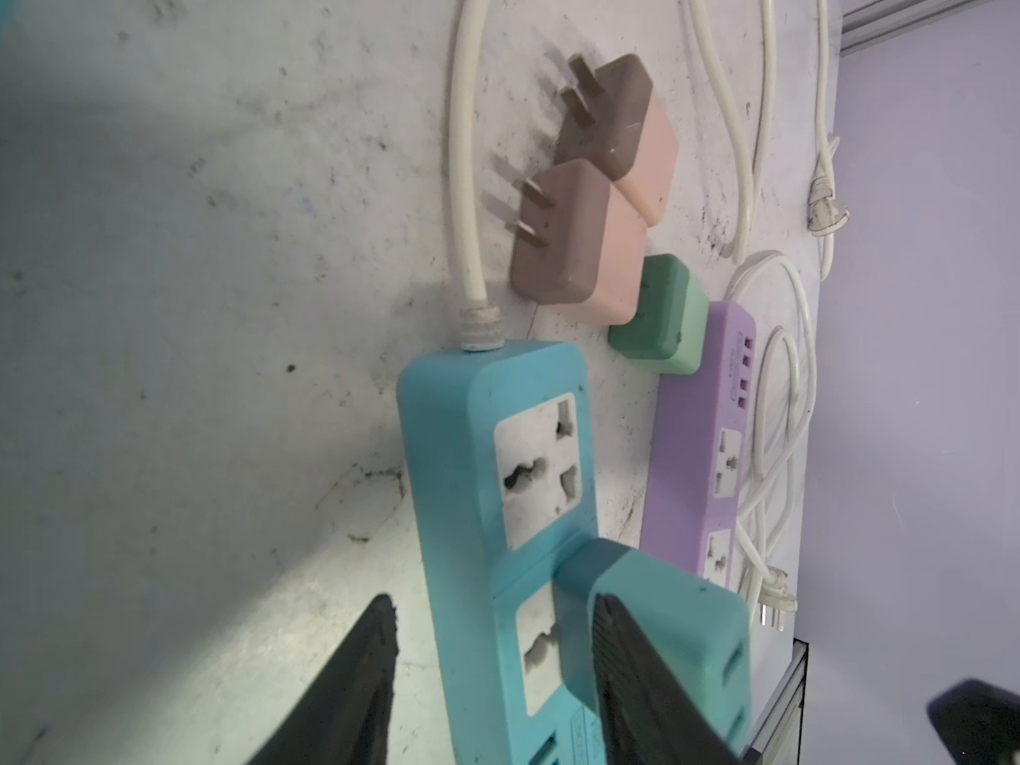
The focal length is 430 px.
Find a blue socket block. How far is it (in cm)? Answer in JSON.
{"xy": [493, 559], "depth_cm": 11.0}
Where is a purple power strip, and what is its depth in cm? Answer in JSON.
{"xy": [700, 437], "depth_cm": 21.3}
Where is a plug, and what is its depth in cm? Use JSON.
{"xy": [616, 134], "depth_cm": 14.8}
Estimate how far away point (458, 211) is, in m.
0.131
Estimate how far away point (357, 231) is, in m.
0.112
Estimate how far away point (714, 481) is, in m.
0.212
